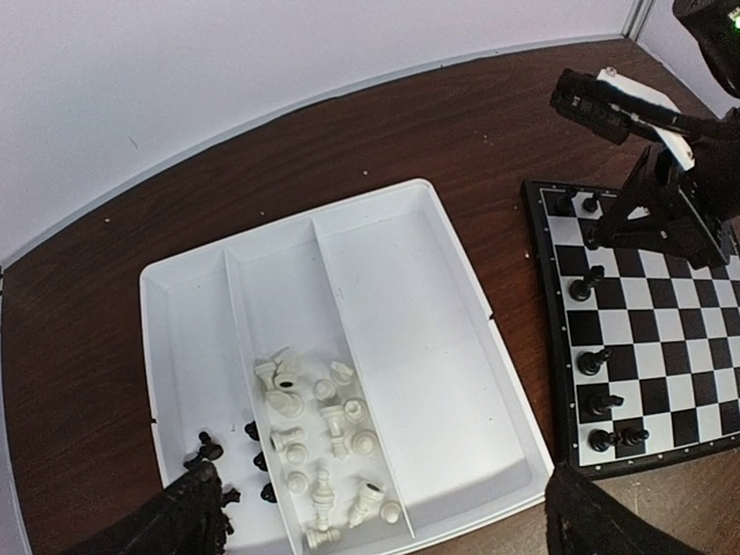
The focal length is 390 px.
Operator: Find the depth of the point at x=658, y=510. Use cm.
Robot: 23.7 centimetres
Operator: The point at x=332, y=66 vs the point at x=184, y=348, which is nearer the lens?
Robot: The point at x=184, y=348
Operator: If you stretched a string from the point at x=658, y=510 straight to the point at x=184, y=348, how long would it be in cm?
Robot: 43.9 centimetres
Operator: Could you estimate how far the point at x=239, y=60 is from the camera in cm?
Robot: 37.2 centimetres
